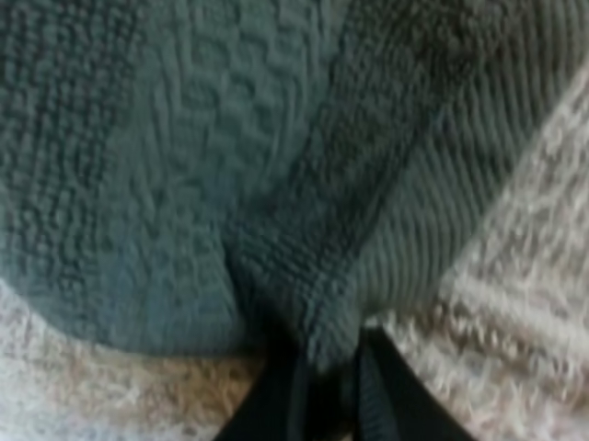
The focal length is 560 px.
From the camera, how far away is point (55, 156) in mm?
137

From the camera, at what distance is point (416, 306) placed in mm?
147

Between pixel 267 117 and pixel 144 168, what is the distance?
3.3 cm

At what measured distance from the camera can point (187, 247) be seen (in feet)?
0.47

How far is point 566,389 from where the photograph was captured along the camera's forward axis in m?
0.11

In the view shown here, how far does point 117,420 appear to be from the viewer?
4.87 inches

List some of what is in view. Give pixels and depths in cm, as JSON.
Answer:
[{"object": "towel", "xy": [230, 166], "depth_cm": 13.9}]

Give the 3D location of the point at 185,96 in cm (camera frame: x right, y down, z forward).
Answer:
(-2.7, -3.1, 13.2)

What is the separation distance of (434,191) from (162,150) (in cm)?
6.7

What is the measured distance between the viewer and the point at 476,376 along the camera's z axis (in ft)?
0.49

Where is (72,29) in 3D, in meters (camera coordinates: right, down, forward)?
(-0.052, -0.045, 0.127)

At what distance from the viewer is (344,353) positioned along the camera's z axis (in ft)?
0.44

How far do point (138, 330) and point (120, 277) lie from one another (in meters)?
0.01

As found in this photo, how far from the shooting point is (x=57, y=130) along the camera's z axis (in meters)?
0.14

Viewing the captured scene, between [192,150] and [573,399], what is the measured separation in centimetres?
10.0
